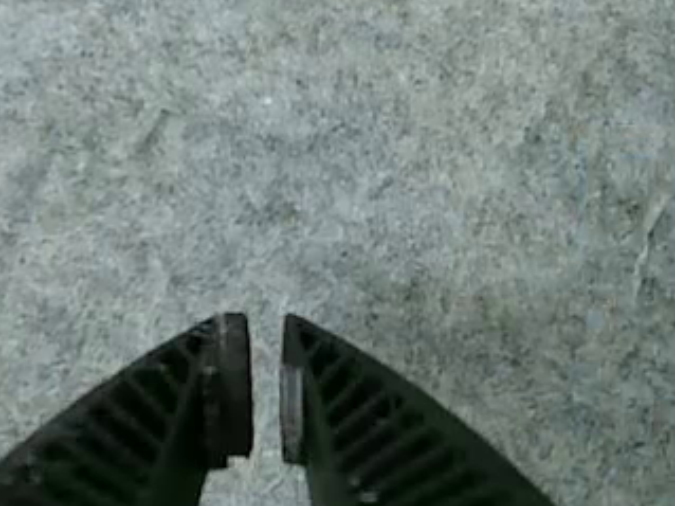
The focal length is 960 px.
**Question:** depth of the spot at pixel (394, 204)
(in centimetres) Round it.
**Answer:** About 18 centimeters.

**Question:** Between the spot at pixel (51, 496) and the spot at pixel (202, 172), which is nearer the lens?
**Answer:** The spot at pixel (51, 496).

**Question:** Compute the depth of the spot at pixel (231, 142) in camera coordinates. (in centimetres) Round it.
**Answer:** About 18 centimeters.

**Question:** What depth does the camera see the spot at pixel (599, 66) at? (in centimetres) Round it.
**Answer:** About 19 centimeters.

**Question:** What's the distance to the spot at pixel (265, 462) from the camera position? (in centimetres) Round it.
**Answer:** About 17 centimeters.

**Question:** What's the depth of the spot at pixel (128, 231) in this frame? (in centimetres) Round it.
**Answer:** About 17 centimeters.

